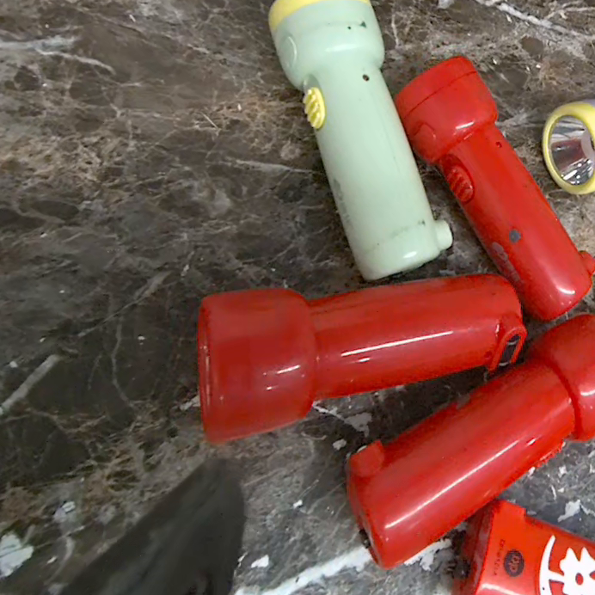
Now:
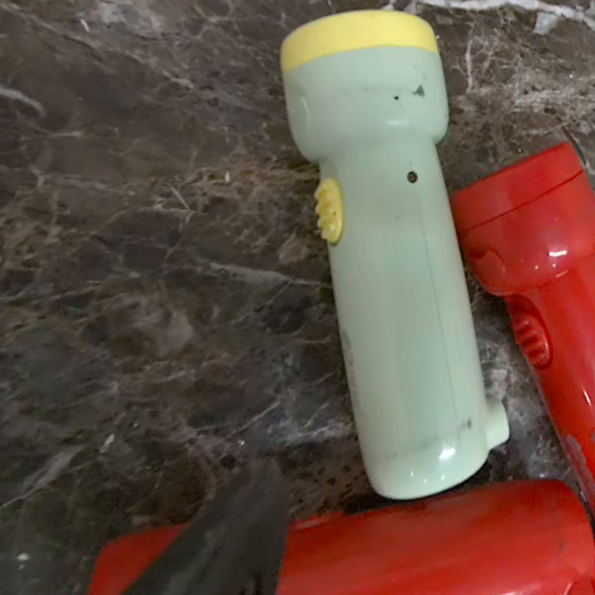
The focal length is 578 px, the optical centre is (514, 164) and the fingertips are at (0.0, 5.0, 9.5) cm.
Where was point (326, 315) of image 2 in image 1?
[318, 189]
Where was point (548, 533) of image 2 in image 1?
[484, 289]
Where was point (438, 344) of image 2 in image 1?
[395, 178]
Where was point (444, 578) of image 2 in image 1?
[418, 316]
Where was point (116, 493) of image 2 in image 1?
[195, 300]
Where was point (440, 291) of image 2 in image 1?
[392, 148]
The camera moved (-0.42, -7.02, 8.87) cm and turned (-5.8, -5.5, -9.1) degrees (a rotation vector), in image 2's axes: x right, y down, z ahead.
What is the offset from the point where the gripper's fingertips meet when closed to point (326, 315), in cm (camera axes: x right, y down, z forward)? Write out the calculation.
Same point in image 1: (318, 189)
Lens distortion: small
Corrected for the turn = (318, 189) rotated by (5.8, 5.5, 9.1) degrees = (381, 104)
Disparity in y = 104 − 315 = -211 px
Pixels from centre = 104 − 164 = -60 px
Depth = (focal length × move down − pixels from centre × move ahead) / disparity = (578 × (-7.02) − (-60) × 8.87) / (-211) = (-4057.56 − (-532.2)) / (-211) = -3525.36 / (-211) = 16.7 cm
Right of the camera ≈ -5.4 cm
Down from the camera ≈ 4.1 cm
From the fingertips = (right, down, depth) − fingertips = (-5.4, 4.1, 16.7) − (0.0, 5.0, 9.5) = (-5.4, -0.9, 7.2) cm
Would the fingertips close on that exact spot? no
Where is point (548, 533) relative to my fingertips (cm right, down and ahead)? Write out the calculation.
Same point in image 1: (484, 289)
Lens distortion: small
Corrected for the turn = (484, 289) rotated by (5.8, 5.5, 9.1) degrees = (525, 227)
Disparity in y = 227 − 533 = -306 px
Pixels from centre = 227 − 164 = 63 px
Depth = (focal length × move down − pixels from centre × move ahead) / disparity = (578 × (-7.02) − 63 × 8.87) / (-306) = (-4057.56 − 558.81) / (-306) = -4616.37 / (-306) = 15.1 cm
Right of the camera ≈ 0.9 cm
Down from the camera ≈ 9.0 cm
From the fingertips = (right, down, depth) − fingertips = (0.9, 9.0, 15.1) − (0.0, 5.0, 9.5) = (0.9, 4.0, 5.6) cm
Would the fingertips close on that exact spot? no
